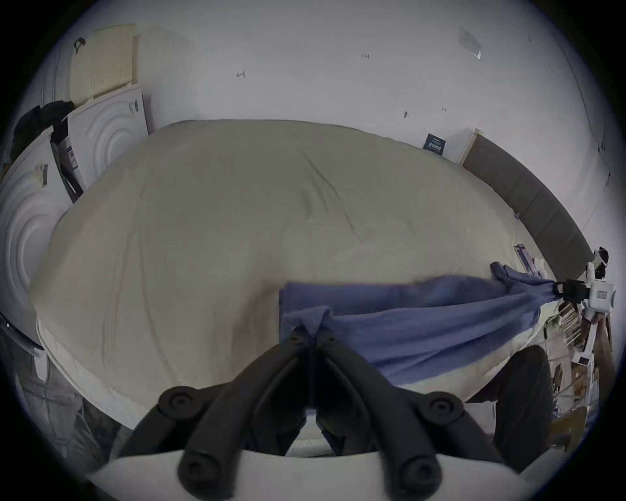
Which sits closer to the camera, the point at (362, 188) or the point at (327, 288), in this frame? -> point at (327, 288)
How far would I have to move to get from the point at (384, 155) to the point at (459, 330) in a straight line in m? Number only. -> 0.66
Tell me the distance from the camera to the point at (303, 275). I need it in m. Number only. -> 0.24
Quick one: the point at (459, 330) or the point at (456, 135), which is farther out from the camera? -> point at (456, 135)
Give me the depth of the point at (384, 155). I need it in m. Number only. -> 0.62
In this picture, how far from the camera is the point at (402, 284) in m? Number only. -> 0.25
